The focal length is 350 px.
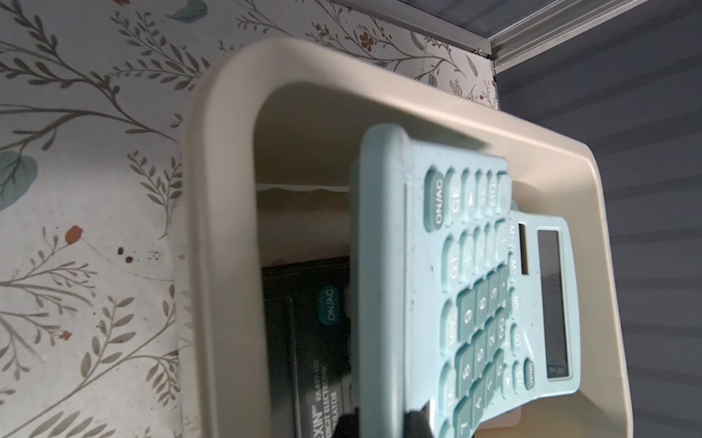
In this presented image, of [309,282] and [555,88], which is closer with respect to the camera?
[309,282]

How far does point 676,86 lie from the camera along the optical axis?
38.5 centimetres

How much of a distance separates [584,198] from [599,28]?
0.316 metres

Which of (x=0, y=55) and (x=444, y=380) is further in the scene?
(x=0, y=55)

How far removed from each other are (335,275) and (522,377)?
14.1cm

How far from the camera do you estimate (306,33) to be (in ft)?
0.933

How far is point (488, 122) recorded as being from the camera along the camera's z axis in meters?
0.161

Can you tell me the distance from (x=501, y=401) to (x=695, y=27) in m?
0.452

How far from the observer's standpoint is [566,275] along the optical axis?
240 mm

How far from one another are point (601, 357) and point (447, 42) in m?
0.353

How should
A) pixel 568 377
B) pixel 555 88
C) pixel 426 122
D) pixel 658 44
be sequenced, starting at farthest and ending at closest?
pixel 555 88 > pixel 658 44 > pixel 568 377 > pixel 426 122

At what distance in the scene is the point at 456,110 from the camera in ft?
0.477

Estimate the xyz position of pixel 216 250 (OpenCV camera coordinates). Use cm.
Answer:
(-2.9, 0.6, 7.9)

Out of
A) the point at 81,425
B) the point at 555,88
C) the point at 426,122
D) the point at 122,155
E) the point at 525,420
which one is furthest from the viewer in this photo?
the point at 555,88

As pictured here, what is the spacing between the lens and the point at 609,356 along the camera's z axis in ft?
0.800

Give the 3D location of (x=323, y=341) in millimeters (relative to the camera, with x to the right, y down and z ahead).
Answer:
(-11, 50, 153)

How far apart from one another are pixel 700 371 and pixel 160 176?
591 millimetres

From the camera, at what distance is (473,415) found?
13.5cm

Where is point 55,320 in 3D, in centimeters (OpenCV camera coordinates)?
(-13.5, 4.4, 17.3)

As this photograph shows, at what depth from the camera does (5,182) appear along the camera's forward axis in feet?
0.558

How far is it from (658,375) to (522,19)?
0.476 meters

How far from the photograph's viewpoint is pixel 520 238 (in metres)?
0.231

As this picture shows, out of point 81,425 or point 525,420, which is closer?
point 81,425
